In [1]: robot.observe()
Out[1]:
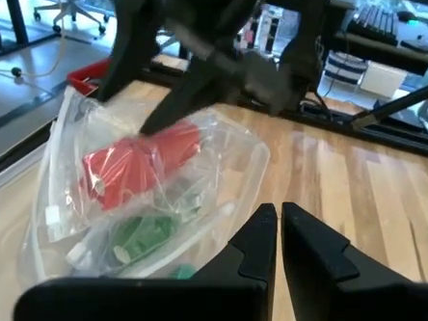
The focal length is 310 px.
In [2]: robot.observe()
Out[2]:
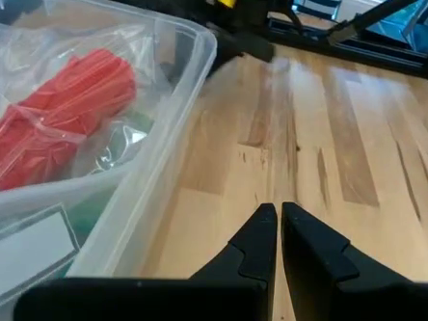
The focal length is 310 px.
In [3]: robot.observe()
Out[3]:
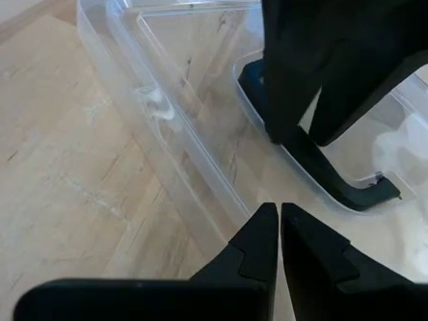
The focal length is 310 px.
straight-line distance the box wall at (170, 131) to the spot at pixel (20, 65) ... 7cm
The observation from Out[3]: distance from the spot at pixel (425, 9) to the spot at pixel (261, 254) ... 12cm
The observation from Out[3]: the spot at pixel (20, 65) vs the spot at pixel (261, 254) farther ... The spot at pixel (20, 65)
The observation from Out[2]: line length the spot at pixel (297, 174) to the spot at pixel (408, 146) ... 19cm
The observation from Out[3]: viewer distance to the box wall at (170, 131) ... 15cm
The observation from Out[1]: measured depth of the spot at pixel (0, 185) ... 45cm
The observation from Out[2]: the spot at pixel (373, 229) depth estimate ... 32cm
